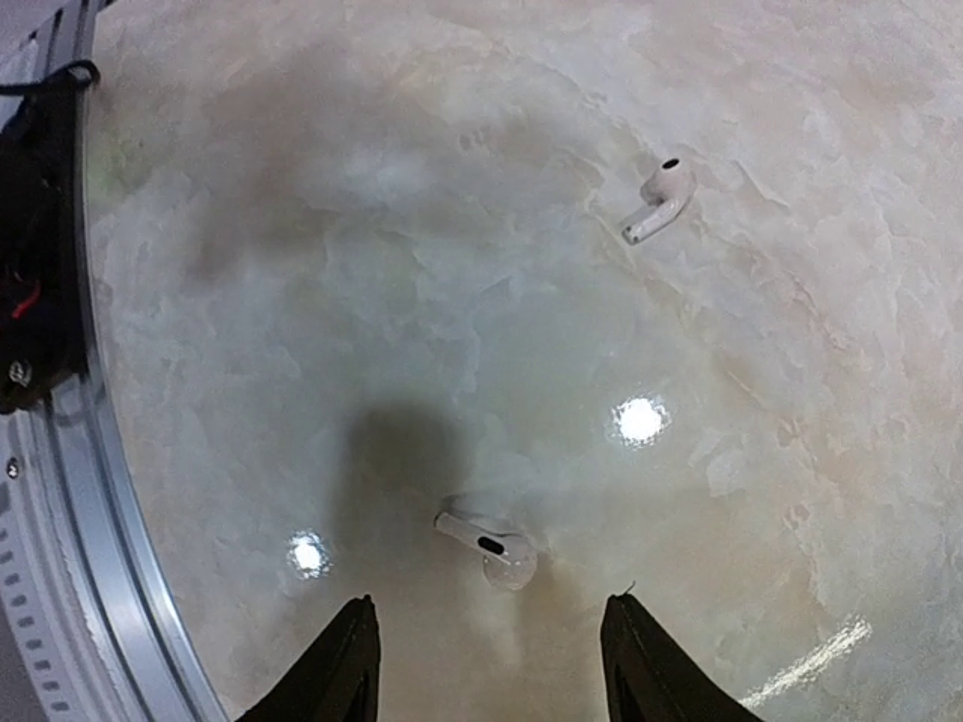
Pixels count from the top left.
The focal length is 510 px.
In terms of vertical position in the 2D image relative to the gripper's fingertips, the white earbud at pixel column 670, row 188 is further up.
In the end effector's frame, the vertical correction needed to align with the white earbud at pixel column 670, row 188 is 7 centimeters up.
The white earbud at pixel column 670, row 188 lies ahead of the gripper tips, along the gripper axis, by 10 centimeters.
